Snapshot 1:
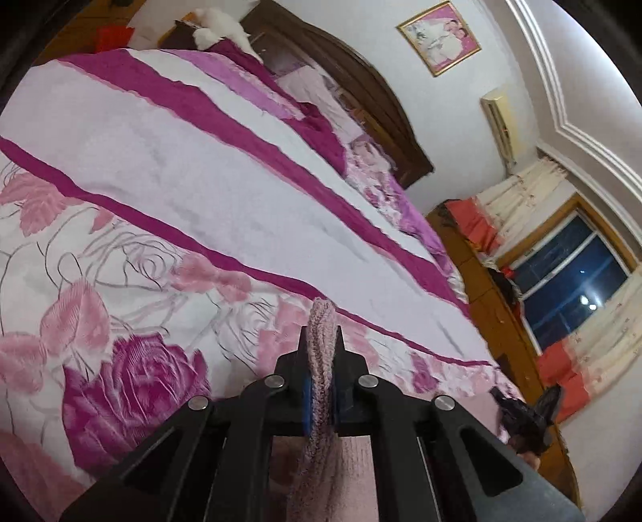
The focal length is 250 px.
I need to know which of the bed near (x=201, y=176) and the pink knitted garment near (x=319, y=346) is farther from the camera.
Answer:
bed
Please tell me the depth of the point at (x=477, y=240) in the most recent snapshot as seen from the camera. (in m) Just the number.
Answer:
2.13
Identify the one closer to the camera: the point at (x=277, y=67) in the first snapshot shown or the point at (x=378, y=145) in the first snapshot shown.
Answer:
point at (x=277, y=67) in the first snapshot shown
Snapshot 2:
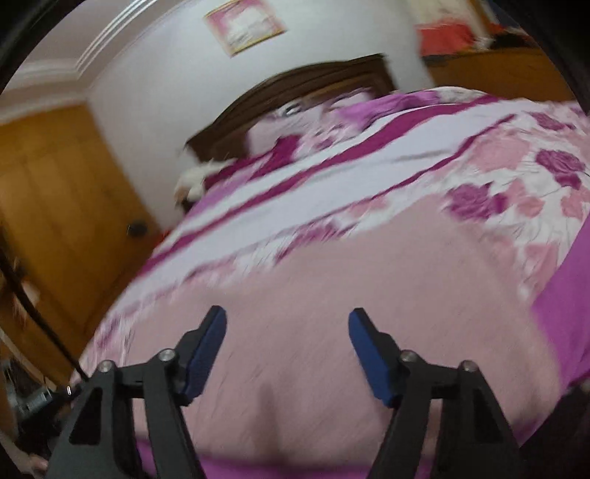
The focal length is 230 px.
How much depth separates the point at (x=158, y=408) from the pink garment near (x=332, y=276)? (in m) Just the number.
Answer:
0.20
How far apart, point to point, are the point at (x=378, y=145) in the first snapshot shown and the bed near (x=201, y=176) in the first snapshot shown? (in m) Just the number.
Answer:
1.89
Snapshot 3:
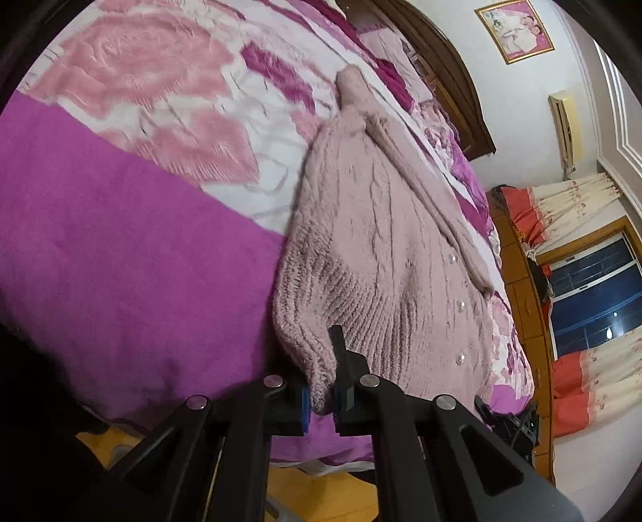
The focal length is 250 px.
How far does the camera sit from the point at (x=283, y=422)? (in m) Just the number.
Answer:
0.07
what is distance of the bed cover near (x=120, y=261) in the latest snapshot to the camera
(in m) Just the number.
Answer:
0.06
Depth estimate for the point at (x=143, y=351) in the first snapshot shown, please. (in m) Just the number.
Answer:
0.09
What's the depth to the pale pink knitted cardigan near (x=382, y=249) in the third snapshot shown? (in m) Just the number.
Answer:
0.16
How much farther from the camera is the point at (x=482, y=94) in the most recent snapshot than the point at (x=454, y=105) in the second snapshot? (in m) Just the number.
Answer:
0.90
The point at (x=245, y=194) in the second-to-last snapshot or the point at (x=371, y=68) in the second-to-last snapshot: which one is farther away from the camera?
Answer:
point at (x=371, y=68) in the second-to-last snapshot
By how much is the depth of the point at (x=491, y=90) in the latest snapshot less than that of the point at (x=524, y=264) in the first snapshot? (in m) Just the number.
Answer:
0.62
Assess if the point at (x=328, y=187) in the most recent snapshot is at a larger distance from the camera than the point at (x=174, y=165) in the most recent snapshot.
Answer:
yes
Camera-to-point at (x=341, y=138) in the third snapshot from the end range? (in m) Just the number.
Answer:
1.44
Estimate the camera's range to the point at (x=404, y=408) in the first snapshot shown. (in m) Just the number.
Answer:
0.06
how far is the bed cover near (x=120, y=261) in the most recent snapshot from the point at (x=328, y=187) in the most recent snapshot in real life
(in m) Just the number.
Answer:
0.11
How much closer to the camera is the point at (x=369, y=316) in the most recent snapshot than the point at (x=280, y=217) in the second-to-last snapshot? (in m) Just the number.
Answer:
0.34
